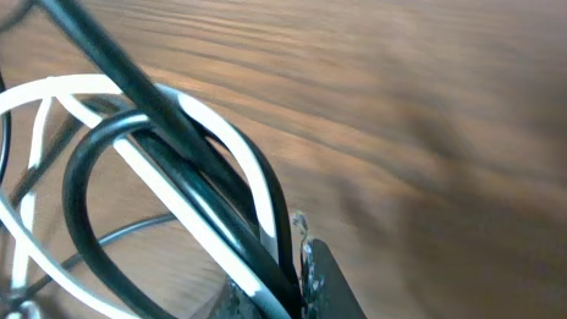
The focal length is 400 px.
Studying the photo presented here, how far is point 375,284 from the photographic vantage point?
0.18 m

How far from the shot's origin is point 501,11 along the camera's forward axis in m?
0.22

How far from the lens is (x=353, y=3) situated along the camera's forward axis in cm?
24.5

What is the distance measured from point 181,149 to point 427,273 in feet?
0.47

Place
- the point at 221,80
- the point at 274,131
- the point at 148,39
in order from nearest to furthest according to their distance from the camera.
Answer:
the point at 274,131 → the point at 221,80 → the point at 148,39

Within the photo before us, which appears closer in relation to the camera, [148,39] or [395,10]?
[395,10]

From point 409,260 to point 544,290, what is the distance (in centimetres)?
5.4

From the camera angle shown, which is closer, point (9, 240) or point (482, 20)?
point (482, 20)

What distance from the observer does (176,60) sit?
26.3cm

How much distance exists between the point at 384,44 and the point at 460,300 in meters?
0.14

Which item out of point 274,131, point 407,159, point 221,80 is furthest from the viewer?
point 221,80

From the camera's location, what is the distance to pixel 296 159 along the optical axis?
215mm

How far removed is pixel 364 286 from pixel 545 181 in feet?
0.31

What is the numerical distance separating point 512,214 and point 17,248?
271 mm

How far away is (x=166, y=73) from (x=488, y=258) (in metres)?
0.21

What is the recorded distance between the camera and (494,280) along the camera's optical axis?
173mm

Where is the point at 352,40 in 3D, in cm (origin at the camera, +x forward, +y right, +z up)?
(23.4, 4.1, 7.1)

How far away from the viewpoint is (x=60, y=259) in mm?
227

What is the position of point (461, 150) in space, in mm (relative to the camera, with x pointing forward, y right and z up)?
(196, 87, 4)

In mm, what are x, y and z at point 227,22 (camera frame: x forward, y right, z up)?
(263, -38, 93)

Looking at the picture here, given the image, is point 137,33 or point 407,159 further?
point 137,33

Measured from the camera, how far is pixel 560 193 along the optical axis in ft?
0.59

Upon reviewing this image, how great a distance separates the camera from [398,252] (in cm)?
18.6
